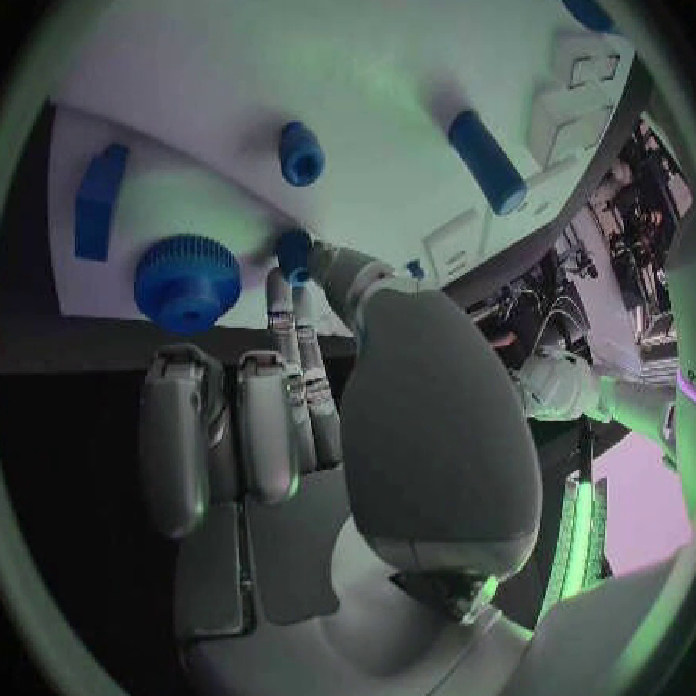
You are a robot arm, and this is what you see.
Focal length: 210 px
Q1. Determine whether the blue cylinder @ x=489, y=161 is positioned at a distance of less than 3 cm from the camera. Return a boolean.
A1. False

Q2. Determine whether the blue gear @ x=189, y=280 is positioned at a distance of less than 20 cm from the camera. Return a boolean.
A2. True

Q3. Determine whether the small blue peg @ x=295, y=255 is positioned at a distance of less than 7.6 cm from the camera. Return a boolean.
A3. False

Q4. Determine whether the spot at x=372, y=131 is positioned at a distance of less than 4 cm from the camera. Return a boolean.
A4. False

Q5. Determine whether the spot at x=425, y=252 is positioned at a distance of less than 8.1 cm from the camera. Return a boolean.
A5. False

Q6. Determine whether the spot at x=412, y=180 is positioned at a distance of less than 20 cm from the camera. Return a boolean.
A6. True

